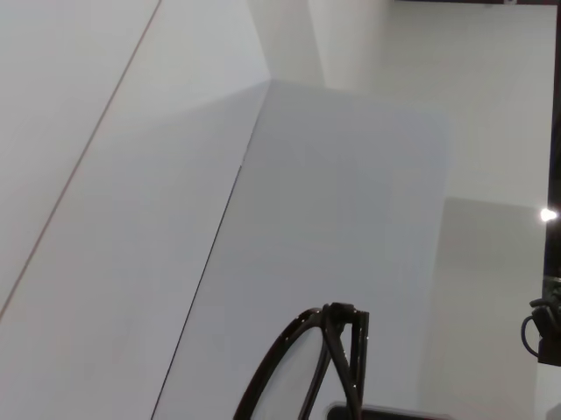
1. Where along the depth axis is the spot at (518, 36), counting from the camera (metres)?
Roughly 2.328 m from the viewpoint.
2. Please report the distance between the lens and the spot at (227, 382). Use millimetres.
About 845 mm.
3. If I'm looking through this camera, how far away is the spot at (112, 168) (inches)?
25.5 in.
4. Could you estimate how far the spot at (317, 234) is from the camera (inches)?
Looks like 37.0 in.
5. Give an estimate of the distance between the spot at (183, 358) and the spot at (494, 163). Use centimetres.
Roughly 155.1 cm.
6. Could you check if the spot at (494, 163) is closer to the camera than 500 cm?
yes
